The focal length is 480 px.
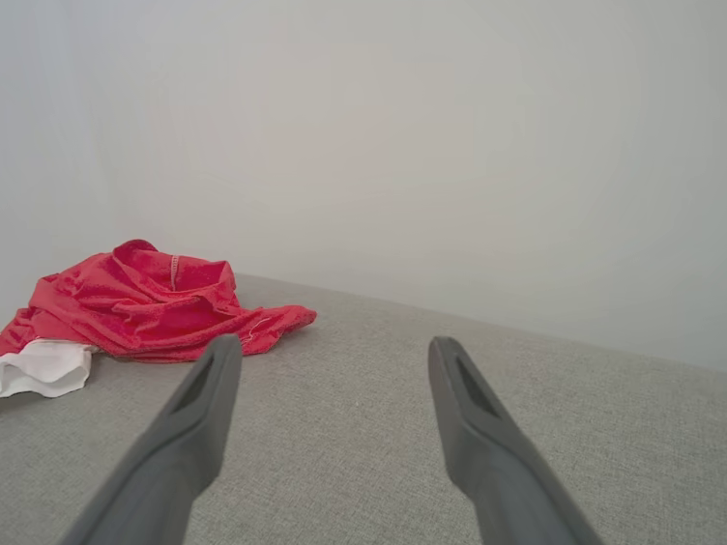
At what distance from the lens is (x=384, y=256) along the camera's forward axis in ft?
2.207

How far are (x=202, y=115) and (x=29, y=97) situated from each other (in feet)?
1.210

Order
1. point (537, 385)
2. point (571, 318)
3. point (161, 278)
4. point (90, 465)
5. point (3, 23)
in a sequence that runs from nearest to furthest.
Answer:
point (90, 465) → point (537, 385) → point (161, 278) → point (571, 318) → point (3, 23)

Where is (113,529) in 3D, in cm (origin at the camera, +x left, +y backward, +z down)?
(3.3, -6.2, 3.4)

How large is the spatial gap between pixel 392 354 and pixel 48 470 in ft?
0.820

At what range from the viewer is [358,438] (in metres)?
0.299

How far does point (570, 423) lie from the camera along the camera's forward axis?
12.04 inches

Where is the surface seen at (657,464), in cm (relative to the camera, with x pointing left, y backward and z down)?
(-16.1, -27.4, 10.5)

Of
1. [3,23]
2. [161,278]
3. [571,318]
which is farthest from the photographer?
[3,23]

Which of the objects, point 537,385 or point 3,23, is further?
point 3,23

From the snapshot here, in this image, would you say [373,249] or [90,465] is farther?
[373,249]

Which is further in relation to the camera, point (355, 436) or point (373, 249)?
point (373, 249)

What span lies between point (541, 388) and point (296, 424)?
0.170 metres

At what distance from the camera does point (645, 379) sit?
35.9 cm

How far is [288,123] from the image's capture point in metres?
0.669

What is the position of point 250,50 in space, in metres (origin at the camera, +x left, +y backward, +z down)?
(0.156, -0.654, -0.308)

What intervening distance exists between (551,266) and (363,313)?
242 mm

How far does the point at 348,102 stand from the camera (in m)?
0.613

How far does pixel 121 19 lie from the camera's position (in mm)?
758

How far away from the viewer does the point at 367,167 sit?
0.634m

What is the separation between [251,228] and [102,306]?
39.0 cm

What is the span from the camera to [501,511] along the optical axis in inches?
2.86

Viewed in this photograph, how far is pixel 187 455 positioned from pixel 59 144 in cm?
102.4
